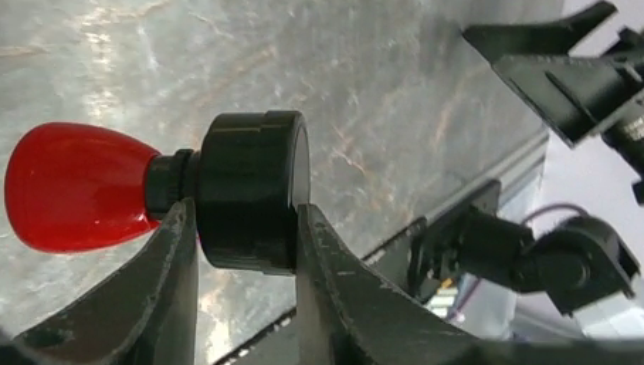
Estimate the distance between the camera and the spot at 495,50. Approximately 20.6 inches.
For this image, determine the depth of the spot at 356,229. I'd estimate 17.9 inches.
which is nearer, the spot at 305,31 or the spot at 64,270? The spot at 64,270 is in front.
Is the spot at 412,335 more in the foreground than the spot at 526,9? Yes.
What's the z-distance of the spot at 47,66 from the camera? The camera is 8.2 inches from the spot at 47,66.
